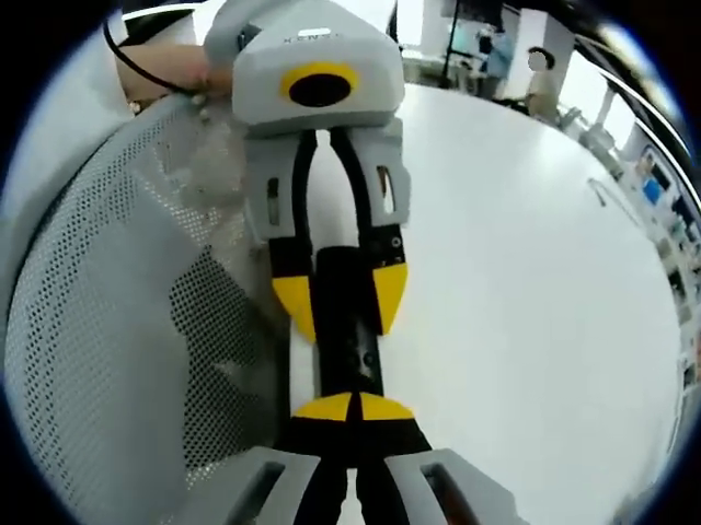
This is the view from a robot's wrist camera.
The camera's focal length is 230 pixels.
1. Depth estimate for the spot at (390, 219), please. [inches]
4.8 in
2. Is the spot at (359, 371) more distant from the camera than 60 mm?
Yep
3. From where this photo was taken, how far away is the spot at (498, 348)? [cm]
14.6 cm
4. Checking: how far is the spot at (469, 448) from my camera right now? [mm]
113 mm
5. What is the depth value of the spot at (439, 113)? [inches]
14.0 in
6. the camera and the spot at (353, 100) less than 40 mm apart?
Nope
